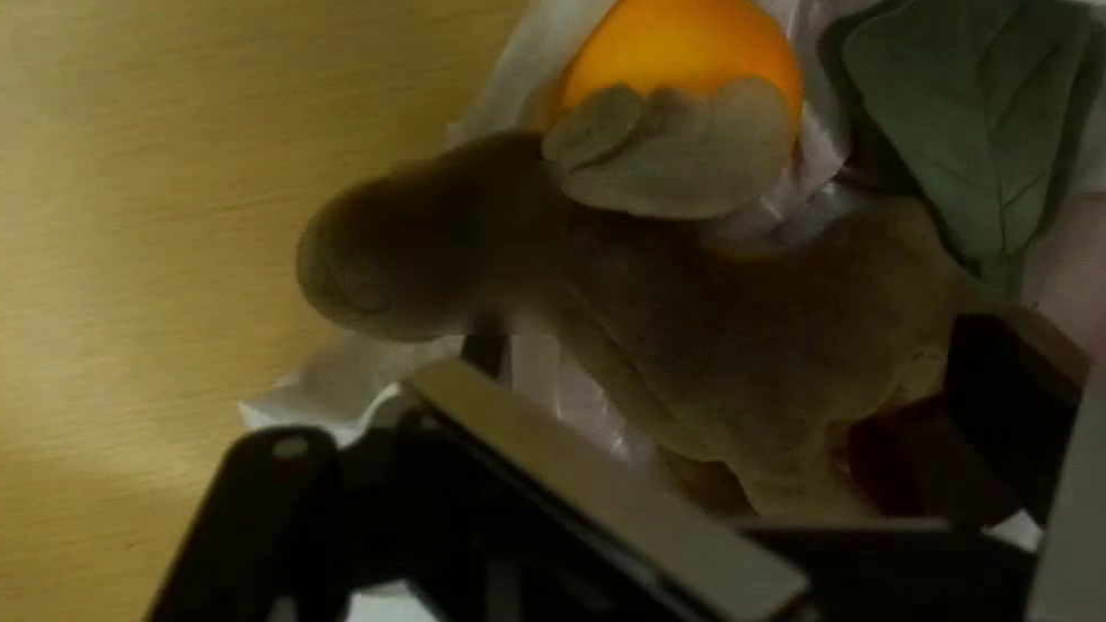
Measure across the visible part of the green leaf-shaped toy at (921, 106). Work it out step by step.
Actual size ~ 8.1 cm
Opposite edges: (826, 73), (1073, 160)
Size in the image = sqrt((1073 - 826)**2 + (160 - 73)**2) = 262 px
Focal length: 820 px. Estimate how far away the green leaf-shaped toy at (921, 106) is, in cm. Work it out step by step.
Depth = focal length * actual size / size in the image = 820 * 8.1 / 262 = 25.4 cm
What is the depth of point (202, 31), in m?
0.295
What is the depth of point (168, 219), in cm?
31.0
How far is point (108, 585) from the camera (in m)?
0.341
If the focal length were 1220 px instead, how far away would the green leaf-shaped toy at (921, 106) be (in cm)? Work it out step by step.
Depth = focal length * actual size / size in the image = 1220 * 8.1 / 262 = 37.7 cm
